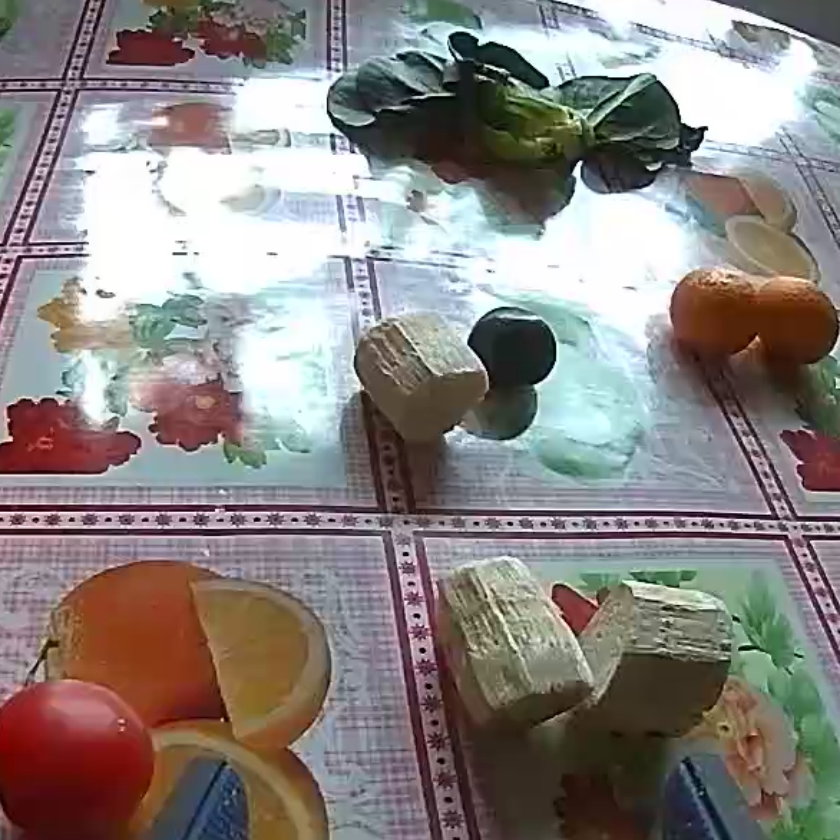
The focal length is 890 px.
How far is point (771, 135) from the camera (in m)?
0.443
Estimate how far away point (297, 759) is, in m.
0.185
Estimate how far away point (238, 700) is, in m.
0.190
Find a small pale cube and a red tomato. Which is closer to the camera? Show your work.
Small pale cube: at (658, 648), depth: about 18.7 cm
Red tomato: at (69, 753), depth: about 14.9 cm
Comparison: 14.9 < 18.7
Closer to the camera: red tomato
